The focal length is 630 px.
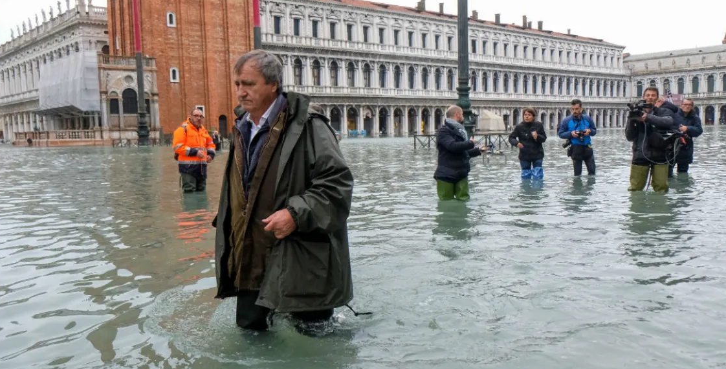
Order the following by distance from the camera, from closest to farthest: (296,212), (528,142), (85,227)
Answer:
(296,212) → (85,227) → (528,142)

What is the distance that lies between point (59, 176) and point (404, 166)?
840 centimetres

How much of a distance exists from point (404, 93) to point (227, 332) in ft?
189

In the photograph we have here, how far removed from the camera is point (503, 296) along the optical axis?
411 centimetres

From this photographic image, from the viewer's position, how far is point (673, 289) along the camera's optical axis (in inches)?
163

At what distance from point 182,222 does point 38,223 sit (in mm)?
1777

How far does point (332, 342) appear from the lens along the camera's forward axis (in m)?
3.36

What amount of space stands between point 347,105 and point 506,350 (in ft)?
176

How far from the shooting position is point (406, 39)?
198 ft

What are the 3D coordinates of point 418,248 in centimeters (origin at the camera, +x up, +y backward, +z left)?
(-58, -571, -51)

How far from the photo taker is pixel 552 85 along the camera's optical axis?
7498 centimetres

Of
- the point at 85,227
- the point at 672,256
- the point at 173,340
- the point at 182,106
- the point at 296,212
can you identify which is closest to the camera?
the point at 296,212

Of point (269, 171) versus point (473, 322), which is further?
point (473, 322)

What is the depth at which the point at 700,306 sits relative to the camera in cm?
378

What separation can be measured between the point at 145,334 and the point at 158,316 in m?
0.33

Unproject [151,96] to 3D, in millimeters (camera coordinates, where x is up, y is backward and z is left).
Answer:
(5656, -40761, 13671)

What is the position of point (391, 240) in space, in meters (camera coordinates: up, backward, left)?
(-0.55, -6.14, -0.27)

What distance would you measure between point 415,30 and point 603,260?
58212mm

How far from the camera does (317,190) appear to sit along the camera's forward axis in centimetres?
295

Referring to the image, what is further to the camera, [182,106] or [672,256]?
[182,106]

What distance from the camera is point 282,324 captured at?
364 centimetres

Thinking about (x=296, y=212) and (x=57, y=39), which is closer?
(x=296, y=212)

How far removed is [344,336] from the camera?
11.3 ft
